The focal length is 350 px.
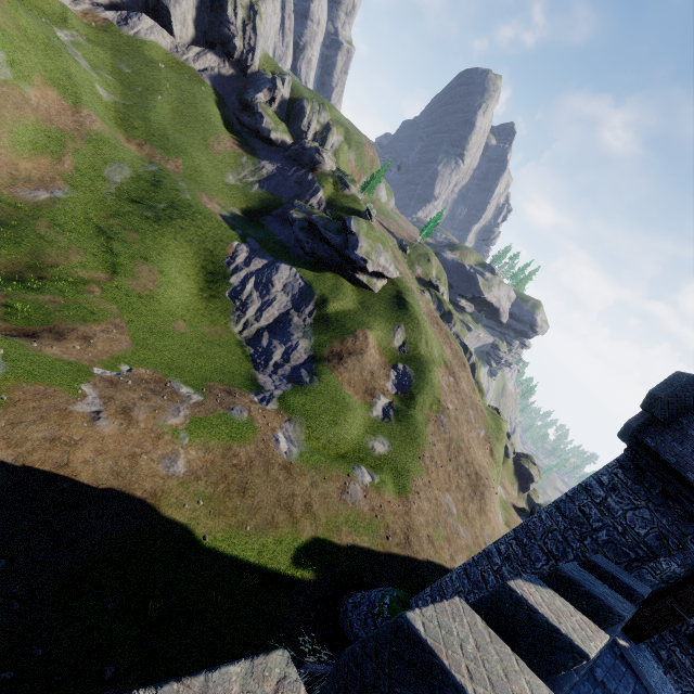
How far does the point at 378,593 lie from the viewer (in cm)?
1684

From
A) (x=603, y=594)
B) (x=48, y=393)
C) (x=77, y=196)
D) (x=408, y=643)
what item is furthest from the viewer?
(x=77, y=196)

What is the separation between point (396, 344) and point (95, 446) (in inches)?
1383

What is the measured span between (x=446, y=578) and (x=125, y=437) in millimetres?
17010

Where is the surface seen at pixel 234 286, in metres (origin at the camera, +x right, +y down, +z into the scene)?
(-13.18, -7.07, 40.75)

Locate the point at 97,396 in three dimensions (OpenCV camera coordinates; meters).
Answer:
(-13.44, 2.65, 18.66)

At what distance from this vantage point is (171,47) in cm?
5766

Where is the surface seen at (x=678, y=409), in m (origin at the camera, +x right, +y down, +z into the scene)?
(11.31, 2.13, 11.84)

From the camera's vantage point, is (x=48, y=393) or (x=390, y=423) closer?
(x=48, y=393)

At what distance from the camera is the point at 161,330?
30.4 metres

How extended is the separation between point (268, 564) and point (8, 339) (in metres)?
18.2

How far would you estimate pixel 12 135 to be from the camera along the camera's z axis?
1275 inches

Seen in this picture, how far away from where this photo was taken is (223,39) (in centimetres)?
6144

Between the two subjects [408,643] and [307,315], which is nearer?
[408,643]

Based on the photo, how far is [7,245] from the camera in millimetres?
27375

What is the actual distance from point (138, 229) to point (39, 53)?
21.6 m

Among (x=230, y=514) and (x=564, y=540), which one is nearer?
(x=564, y=540)

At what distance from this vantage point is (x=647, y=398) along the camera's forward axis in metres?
13.0

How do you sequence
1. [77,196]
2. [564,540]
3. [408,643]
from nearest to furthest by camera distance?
[408,643]
[564,540]
[77,196]

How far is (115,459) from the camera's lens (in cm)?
1648

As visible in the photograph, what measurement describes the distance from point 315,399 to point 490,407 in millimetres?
36138

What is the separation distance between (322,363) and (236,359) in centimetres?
869

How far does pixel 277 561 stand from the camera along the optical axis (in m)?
17.7
